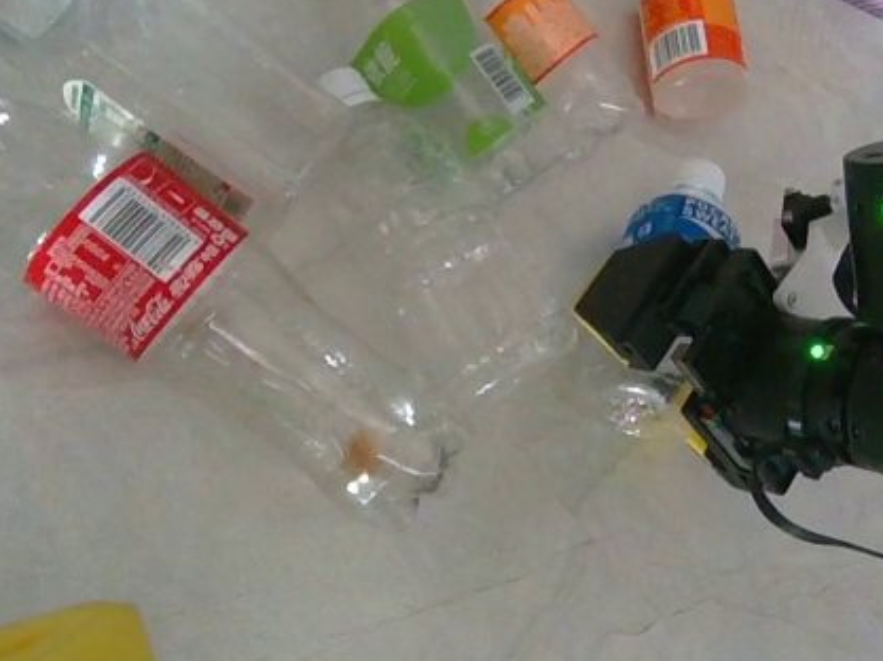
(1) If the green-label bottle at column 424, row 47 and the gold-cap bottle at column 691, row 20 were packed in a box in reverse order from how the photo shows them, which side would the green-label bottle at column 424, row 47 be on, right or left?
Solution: Right.
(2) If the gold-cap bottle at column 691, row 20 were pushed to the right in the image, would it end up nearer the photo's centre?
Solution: No.
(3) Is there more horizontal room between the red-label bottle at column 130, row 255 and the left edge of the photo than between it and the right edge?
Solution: No.
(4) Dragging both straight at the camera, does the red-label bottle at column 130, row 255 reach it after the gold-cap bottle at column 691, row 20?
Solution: No.
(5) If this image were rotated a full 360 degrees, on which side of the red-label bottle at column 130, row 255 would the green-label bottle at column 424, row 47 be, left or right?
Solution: Right.
